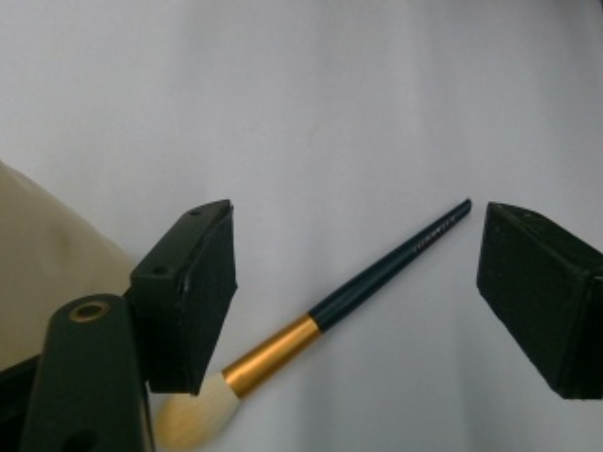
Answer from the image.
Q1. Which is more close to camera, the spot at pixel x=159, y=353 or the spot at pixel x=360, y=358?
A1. spot at pixel x=159, y=353

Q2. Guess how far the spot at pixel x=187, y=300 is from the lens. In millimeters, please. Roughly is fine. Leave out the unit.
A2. 74

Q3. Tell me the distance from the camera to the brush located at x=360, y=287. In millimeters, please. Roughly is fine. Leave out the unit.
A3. 194

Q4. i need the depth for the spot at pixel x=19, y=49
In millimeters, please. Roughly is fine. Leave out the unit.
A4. 253

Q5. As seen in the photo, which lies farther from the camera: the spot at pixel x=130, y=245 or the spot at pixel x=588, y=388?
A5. spot at pixel x=130, y=245

